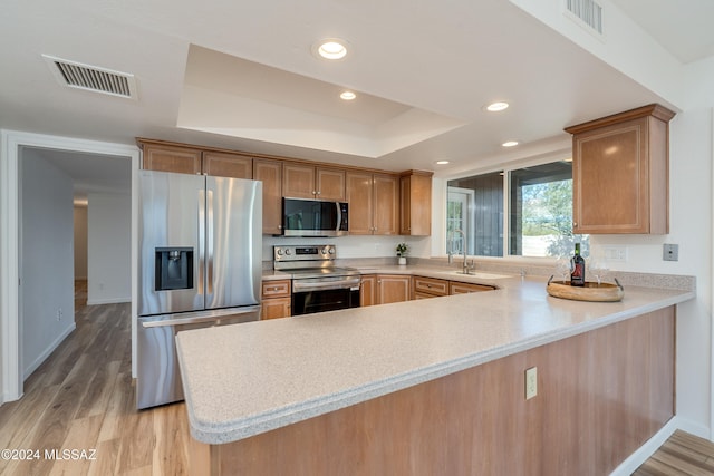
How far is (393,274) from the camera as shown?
12.2 ft

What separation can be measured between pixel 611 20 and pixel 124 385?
13.8ft

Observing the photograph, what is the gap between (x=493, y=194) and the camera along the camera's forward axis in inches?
147

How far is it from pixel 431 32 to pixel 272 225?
2.47 meters

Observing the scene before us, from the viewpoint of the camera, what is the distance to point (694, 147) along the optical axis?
2.12m

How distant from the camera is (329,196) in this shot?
3.74m

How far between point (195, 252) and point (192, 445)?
1.75 meters

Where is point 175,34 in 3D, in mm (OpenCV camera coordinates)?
(-748, -843, 1355)

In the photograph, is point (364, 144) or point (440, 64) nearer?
point (440, 64)

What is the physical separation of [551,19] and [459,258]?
2921 mm

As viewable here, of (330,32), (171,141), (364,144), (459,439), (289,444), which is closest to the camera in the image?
(289,444)

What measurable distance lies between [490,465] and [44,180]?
15.8 ft

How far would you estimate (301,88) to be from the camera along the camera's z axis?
8.57 ft

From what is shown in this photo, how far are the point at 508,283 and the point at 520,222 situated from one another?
0.99 meters

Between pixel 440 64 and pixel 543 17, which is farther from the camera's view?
pixel 440 64

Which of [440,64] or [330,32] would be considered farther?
[440,64]

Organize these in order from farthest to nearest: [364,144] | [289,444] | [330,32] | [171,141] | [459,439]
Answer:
1. [364,144]
2. [171,141]
3. [330,32]
4. [459,439]
5. [289,444]

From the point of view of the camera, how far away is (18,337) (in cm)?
265

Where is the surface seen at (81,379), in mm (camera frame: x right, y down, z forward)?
(-2476, 1276, 2957)

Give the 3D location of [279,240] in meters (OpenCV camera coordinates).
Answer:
(-0.88, 0.03, 3.73)

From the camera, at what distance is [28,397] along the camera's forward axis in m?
2.63

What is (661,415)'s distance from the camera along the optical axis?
2.10 m

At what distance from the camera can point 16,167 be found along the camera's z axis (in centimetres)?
262
